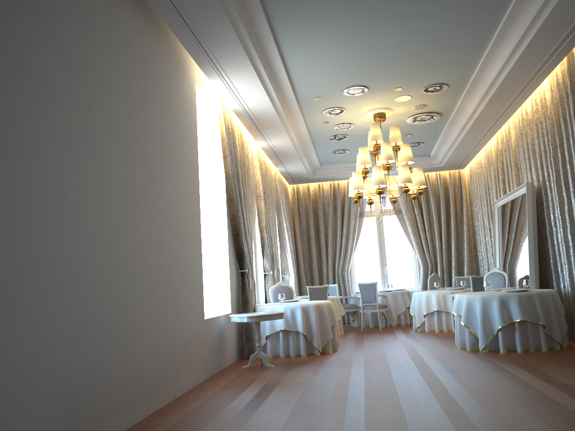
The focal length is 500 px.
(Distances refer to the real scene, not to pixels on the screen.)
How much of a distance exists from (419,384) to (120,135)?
3988 mm

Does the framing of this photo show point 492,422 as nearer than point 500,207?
Yes

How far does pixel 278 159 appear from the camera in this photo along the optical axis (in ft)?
38.1

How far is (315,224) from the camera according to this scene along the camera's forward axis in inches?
573

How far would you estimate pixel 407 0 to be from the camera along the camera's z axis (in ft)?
18.9

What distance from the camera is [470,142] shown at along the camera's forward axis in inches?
440

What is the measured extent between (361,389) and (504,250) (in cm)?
602

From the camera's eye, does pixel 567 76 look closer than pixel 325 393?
No

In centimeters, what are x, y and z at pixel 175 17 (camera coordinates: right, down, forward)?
(-120, -212, 534)

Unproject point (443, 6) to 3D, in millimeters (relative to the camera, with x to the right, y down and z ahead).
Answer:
(1865, -2495, 5940)

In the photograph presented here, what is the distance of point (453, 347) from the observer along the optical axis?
26.2 ft

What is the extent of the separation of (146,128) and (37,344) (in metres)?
2.66

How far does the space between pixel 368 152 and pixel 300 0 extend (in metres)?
3.99

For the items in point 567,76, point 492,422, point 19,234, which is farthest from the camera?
point 567,76

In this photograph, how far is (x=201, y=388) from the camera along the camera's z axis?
19.4 ft

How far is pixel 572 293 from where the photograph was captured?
7.61 meters

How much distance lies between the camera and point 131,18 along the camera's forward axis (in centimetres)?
508

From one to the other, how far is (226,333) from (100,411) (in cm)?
373

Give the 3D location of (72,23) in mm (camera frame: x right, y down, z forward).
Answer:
(-1709, -1526, 3963)

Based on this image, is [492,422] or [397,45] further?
[397,45]

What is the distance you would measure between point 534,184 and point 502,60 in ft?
8.56

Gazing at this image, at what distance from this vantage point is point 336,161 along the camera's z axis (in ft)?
43.5

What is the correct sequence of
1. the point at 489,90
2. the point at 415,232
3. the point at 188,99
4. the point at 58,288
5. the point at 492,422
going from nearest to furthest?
the point at 58,288
the point at 492,422
the point at 188,99
the point at 489,90
the point at 415,232
